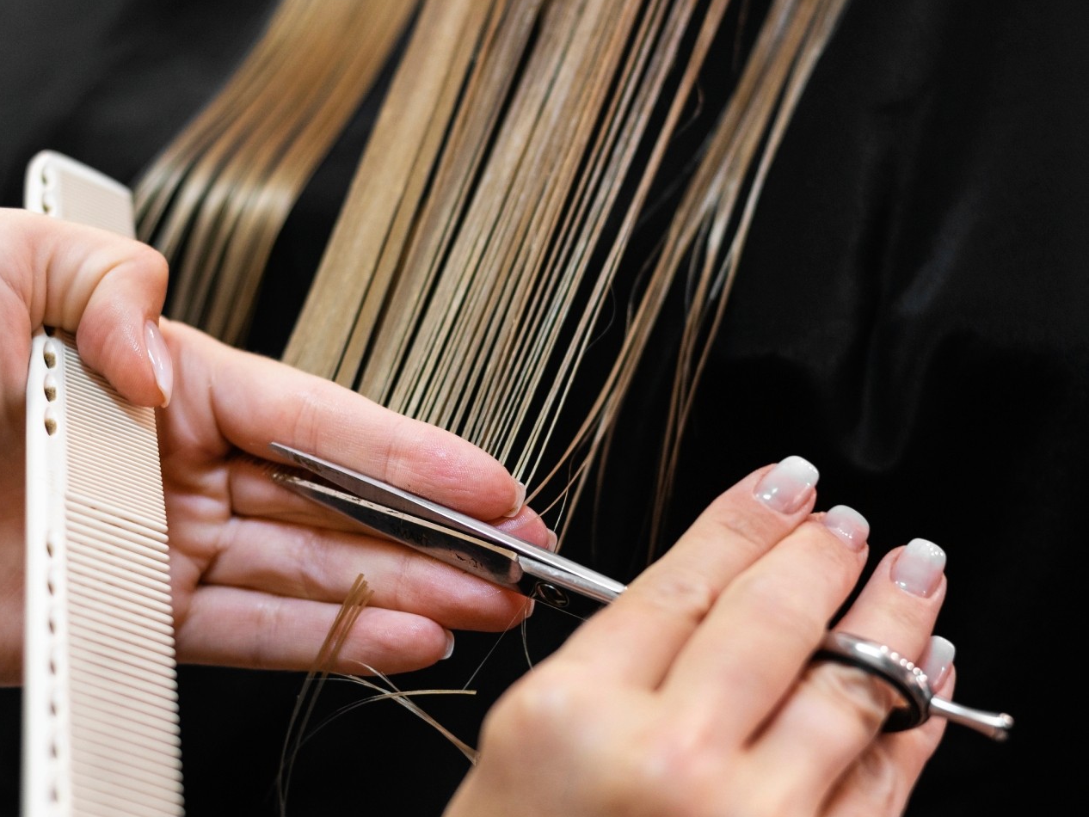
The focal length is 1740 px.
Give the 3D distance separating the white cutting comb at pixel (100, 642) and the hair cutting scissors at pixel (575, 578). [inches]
4.0 in
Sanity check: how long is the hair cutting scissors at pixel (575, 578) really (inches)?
6.9 in
